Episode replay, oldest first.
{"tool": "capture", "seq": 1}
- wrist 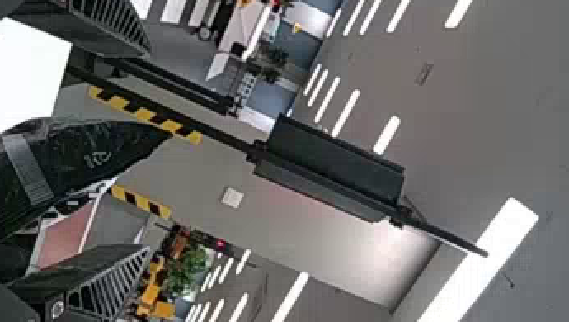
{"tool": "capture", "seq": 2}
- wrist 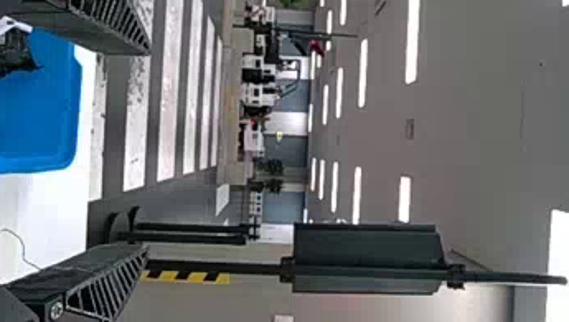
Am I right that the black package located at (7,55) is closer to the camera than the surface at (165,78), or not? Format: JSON {"answer": true}
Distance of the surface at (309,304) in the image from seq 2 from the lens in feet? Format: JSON {"answer_ft": 7.5}
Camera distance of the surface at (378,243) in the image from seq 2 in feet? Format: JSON {"answer_ft": 5.6}
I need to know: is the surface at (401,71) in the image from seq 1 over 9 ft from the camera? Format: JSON {"answer": true}
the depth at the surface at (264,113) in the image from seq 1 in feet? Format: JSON {"answer_ft": 29.6}
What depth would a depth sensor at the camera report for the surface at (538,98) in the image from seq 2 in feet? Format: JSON {"answer_ft": 7.3}
